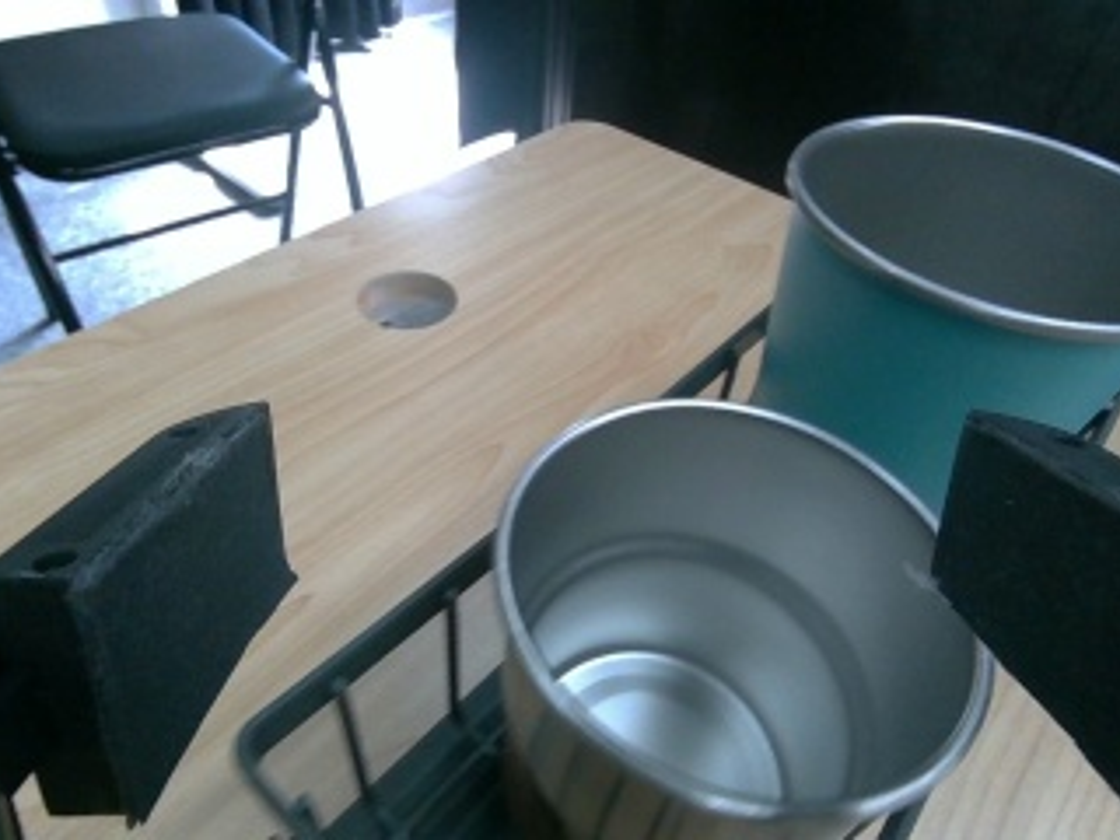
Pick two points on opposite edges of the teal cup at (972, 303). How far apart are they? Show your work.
Actual size ≈ 7.2 cm
Edges: (792, 194), (1118, 392)
Size in the image = sqrt((1118 - 792)^2 + (392 - 194)^2) = 381 px
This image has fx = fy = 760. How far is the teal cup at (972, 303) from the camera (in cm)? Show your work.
Depth = focal length * actual size / size in the image = 760 * 7.2 / 381 = 14.4 cm
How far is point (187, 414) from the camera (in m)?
0.32
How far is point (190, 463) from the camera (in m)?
0.08
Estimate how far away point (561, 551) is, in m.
0.16
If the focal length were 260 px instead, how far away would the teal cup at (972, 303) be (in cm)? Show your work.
Depth = focal length * actual size / size in the image = 260 * 7.2 / 381 = 4.9 cm
